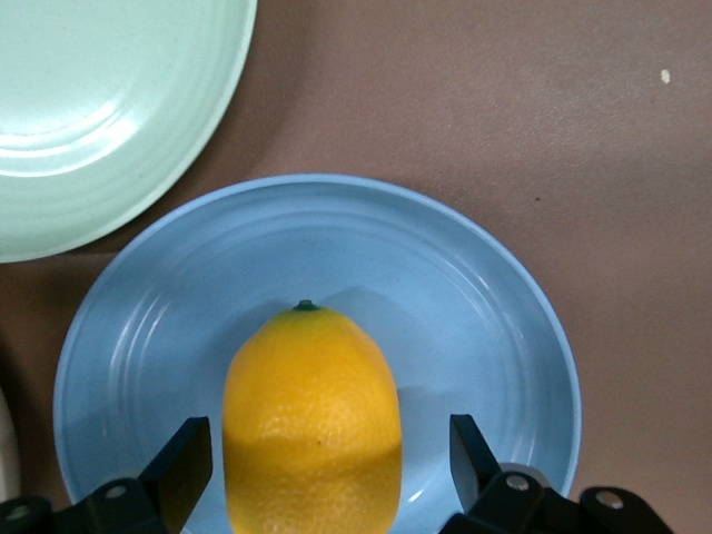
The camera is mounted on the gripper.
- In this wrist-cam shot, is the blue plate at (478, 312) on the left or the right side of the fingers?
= right
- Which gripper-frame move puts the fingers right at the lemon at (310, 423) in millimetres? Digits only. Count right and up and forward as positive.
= [-3, +21, -40]
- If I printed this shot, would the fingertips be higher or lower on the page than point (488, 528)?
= higher
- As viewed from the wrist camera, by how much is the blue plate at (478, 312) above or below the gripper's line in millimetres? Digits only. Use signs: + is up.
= +43
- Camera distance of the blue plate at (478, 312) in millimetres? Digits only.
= 162
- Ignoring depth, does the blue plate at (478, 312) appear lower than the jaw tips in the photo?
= no
